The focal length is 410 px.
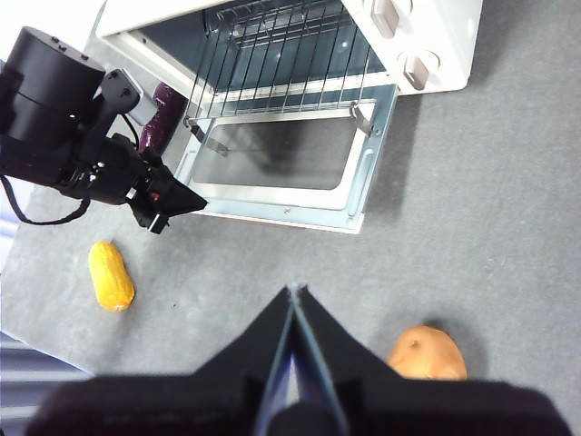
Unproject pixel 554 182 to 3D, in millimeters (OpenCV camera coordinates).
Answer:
(221, -30, 355)

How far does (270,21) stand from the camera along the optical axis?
1.756 feet

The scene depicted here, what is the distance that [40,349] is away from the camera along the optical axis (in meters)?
0.70

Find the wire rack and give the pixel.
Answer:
[273, 46]

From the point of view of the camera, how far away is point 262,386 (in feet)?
0.24

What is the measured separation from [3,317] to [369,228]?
772 millimetres

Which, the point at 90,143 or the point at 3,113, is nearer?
the point at 3,113

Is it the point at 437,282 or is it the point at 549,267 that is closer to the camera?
the point at 549,267

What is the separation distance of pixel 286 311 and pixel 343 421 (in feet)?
0.14

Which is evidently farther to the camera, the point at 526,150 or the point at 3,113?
the point at 526,150

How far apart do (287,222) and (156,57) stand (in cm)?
25.3

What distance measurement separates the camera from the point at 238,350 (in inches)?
3.48

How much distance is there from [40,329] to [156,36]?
1.799 ft

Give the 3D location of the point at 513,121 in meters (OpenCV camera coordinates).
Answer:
(0.203, -0.090, 0.388)

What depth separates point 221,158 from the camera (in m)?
0.59

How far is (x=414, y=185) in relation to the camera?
1.388 ft

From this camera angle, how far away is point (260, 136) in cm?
56.2

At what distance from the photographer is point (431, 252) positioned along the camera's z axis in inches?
15.50
